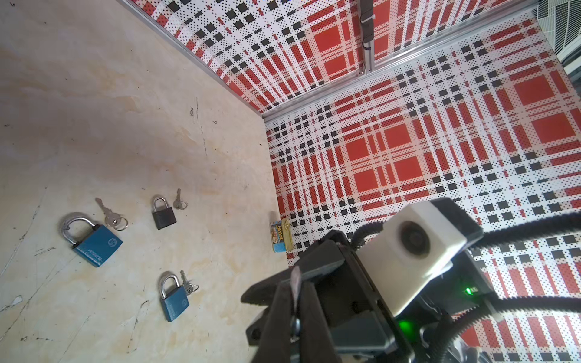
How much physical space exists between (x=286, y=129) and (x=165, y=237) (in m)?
0.64

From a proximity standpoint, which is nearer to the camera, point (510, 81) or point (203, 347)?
point (203, 347)

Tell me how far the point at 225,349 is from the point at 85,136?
422mm

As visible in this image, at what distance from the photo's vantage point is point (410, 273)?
0.13 metres

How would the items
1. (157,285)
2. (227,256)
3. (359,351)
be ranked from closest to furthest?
1. (359,351)
2. (157,285)
3. (227,256)

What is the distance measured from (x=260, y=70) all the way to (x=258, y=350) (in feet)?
2.46

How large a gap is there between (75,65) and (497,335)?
1065 millimetres

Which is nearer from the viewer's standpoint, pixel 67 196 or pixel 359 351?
pixel 359 351

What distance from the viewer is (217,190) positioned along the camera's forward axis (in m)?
0.50

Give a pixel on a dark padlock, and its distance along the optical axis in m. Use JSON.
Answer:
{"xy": [163, 213], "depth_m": 0.350}

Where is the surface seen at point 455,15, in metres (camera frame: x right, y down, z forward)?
(0.489, -0.469, 0.622)

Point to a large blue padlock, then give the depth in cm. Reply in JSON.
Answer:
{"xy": [94, 242], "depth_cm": 25.5}

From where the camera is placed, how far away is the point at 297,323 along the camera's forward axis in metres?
0.07

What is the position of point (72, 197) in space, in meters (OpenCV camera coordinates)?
(-0.280, 0.021, 0.257)

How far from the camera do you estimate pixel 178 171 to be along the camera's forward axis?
40.9 centimetres

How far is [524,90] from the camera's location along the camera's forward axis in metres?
0.60

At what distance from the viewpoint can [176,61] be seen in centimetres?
48.2

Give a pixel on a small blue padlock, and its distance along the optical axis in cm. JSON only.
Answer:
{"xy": [172, 299], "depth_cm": 32.5}

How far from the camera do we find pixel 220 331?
0.41 meters

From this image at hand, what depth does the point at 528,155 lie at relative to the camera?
0.58 m
